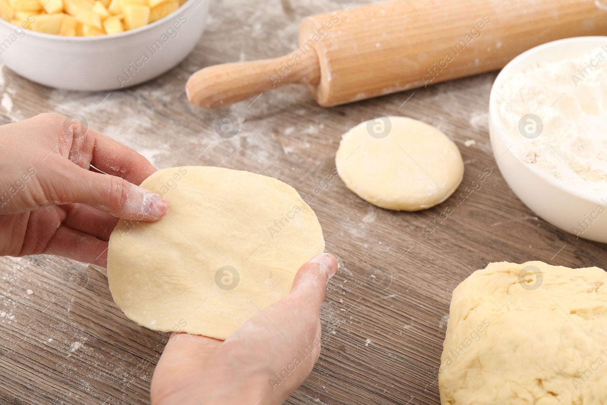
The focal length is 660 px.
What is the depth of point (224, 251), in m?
0.33
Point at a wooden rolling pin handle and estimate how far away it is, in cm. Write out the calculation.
Pixel: (250, 79)
Opposite edges: (186, 92), (318, 64)
Size in the image = sqrt((318 - 186)^2 + (92 - 64)^2) = 135 px
Real size ≈ 9.0 cm
Distance from the camera = focal length * real size / size in the image = 660 * 9.0 / 135 = 44.0 cm
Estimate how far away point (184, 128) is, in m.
0.44
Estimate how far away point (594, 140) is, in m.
0.37
